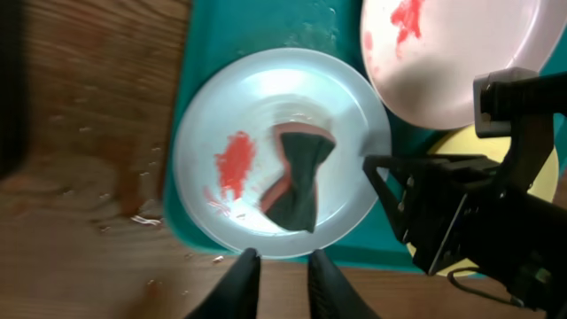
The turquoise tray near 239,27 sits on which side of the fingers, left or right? left
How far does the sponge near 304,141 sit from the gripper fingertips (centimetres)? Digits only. 14.9
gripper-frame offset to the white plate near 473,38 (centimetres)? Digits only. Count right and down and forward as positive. 17.1, -5.8, 20.9
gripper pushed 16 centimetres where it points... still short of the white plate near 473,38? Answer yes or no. yes
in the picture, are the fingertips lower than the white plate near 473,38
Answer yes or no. yes
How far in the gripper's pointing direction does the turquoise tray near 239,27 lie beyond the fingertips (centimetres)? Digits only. 17.4
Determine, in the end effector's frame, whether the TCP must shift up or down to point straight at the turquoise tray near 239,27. up
